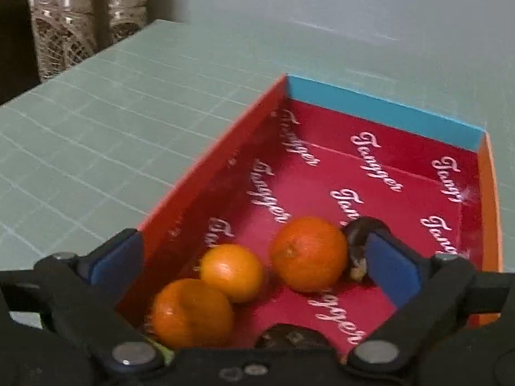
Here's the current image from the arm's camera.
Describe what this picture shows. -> A gripper's two fingers reach over a red-lined box holding orange fruits and dark round items, set on a pale green surface with a grid of lines.
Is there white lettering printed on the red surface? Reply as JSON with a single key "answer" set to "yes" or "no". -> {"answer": "yes"}
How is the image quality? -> Somewhat soft and grainy
Is the object @ <310, 253> more than 8 cm in width? -> no
